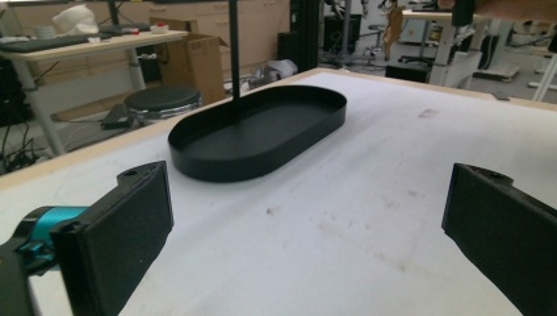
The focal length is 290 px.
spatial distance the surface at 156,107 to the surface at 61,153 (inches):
32.9
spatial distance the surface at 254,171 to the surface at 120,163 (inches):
6.7
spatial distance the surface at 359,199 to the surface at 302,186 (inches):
2.3
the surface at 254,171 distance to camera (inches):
12.0
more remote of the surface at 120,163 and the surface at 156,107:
surface at 156,107
